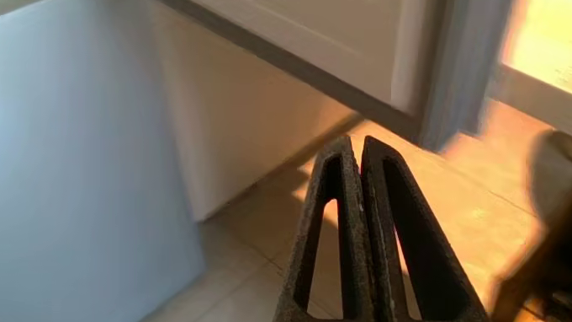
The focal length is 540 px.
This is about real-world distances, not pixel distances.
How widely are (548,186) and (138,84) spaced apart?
3.829ft

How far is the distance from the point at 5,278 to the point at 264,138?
0.655 metres

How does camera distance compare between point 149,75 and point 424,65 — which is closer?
point 424,65

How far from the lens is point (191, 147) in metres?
1.174

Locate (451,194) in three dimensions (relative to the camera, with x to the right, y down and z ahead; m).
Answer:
(0.461, 0.092, 1.501)

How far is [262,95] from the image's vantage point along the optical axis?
49.65 inches

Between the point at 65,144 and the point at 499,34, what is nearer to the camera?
the point at 499,34

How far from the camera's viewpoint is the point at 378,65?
0.466m

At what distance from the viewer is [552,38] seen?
20.63 inches

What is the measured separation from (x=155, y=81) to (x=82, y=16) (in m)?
0.177

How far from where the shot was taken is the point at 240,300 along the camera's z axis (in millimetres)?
1276

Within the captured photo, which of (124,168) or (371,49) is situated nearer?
(371,49)

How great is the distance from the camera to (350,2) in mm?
449

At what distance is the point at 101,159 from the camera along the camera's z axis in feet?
3.028

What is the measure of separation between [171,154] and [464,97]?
0.694 meters

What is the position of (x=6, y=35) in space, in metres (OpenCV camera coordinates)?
(-0.358, -0.160, 0.715)

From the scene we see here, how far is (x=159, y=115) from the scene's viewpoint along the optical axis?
0.968 meters

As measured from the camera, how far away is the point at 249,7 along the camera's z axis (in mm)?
554

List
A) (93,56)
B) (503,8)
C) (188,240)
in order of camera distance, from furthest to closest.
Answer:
(188,240)
(93,56)
(503,8)

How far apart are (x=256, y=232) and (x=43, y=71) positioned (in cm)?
75.7

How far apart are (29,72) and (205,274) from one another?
709 millimetres

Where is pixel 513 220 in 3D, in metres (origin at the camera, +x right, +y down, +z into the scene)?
(0.607, 0.158, 1.421)

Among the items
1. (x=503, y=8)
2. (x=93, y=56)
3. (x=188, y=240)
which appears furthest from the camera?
(x=188, y=240)
